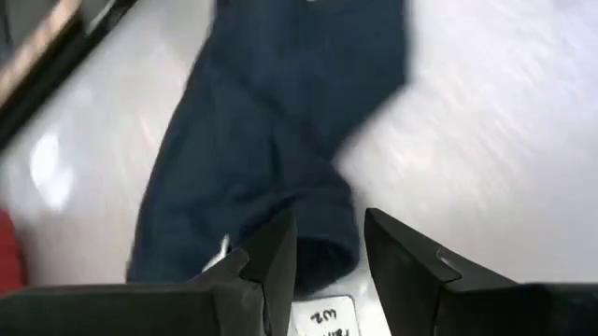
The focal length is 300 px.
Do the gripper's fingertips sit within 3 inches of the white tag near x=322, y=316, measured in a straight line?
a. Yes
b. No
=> b
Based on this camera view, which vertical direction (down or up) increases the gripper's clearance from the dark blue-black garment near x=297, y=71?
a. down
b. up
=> a
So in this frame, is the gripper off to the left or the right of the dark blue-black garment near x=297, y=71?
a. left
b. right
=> b
